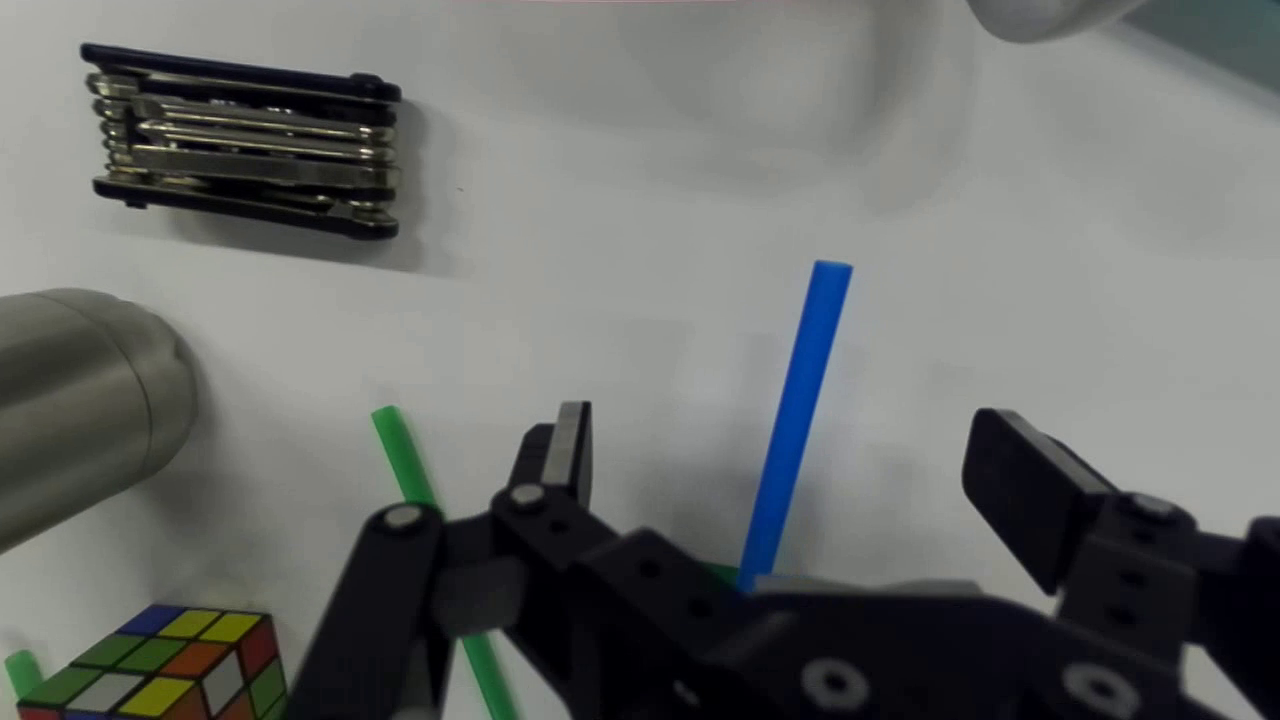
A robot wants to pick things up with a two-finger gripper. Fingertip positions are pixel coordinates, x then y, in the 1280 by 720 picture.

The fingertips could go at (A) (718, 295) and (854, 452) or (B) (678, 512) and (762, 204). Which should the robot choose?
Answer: A

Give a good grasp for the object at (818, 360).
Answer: [[727, 376], [841, 399]]

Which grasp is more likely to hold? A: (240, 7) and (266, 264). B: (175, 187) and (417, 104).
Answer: A

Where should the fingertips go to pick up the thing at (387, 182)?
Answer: [[259, 25], [268, 252]]

